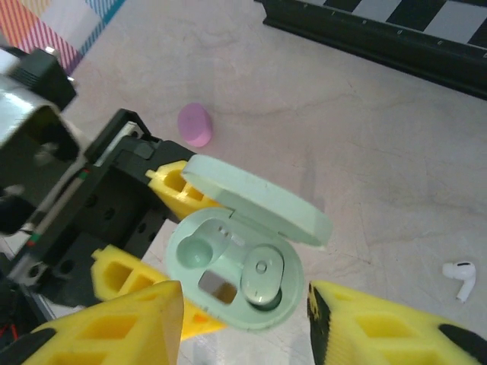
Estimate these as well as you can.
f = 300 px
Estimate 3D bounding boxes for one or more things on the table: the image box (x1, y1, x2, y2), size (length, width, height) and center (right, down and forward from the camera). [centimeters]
- pink oval object: [177, 103, 212, 148]; [5.7, 4.4, 2.5]; [-6.0, -7.3, 39.7] cm

